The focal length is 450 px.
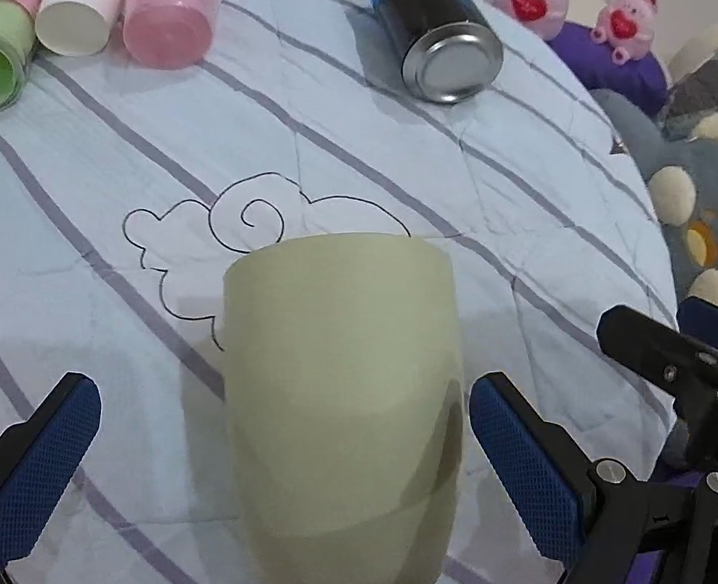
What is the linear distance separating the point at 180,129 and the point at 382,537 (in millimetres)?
211

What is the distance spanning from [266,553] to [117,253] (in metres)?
0.141

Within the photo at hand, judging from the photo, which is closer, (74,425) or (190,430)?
(74,425)

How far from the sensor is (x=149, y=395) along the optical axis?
15.7cm

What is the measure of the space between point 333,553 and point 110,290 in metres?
0.139

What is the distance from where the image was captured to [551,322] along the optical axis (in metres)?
0.208

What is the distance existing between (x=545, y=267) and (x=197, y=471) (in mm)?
188

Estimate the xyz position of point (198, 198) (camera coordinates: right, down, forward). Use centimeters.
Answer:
(-7.5, -4.4, 19.7)

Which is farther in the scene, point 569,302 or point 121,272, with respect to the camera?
point 569,302

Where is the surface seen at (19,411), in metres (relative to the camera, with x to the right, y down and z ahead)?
(-0.134, 0.053, 0.139)

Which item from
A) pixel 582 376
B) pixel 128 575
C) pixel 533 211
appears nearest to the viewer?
pixel 128 575

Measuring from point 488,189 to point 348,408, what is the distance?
170mm

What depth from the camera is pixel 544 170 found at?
0.825ft

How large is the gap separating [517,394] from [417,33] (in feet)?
0.655

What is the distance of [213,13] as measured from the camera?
211mm

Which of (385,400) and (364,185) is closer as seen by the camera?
(385,400)

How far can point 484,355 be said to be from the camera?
19.4 cm

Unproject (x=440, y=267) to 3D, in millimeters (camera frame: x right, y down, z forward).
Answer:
(24, -7, 129)

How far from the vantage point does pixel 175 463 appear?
0.492ft

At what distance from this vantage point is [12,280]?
159 mm

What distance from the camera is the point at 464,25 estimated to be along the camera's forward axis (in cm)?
20.9

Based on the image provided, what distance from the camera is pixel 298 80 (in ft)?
0.797

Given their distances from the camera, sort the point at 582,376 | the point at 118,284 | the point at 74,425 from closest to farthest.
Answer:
the point at 74,425 < the point at 118,284 < the point at 582,376
